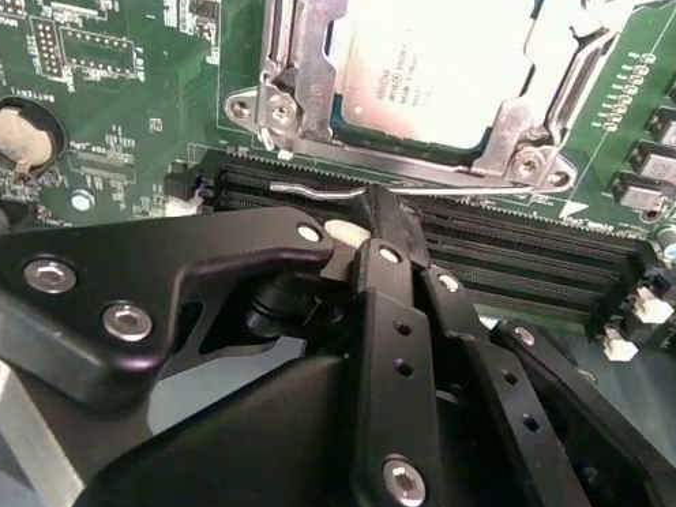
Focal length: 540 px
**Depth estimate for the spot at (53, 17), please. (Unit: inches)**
Estimated at 5.7 inches.

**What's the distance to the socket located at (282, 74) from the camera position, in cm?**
Its depth is about 14.2 centimetres.

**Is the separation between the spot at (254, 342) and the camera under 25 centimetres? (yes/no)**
yes

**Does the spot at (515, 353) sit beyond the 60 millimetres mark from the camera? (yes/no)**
yes

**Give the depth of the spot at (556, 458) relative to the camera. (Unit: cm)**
That's 7.9 centimetres.

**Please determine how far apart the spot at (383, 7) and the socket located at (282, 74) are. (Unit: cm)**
Approximately 3.2 centimetres.

